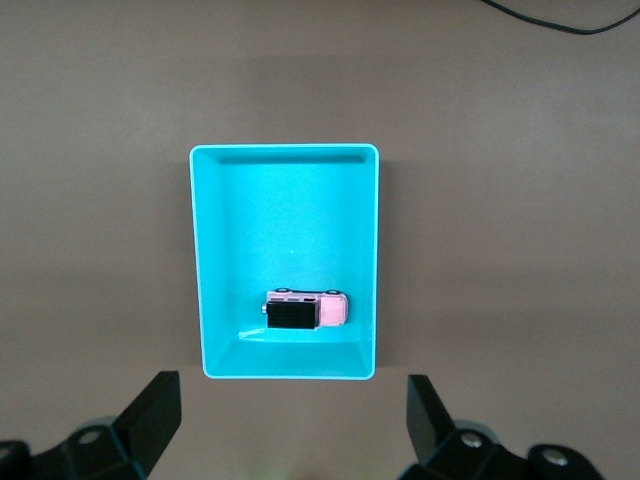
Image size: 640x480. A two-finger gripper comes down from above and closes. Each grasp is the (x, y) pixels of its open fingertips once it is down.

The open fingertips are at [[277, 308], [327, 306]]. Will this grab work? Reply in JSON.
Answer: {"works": false, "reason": "too_narrow"}

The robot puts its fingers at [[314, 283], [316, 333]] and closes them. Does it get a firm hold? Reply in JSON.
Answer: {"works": true}

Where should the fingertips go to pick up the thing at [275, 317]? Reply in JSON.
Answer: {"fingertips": [[303, 332], [307, 282]]}

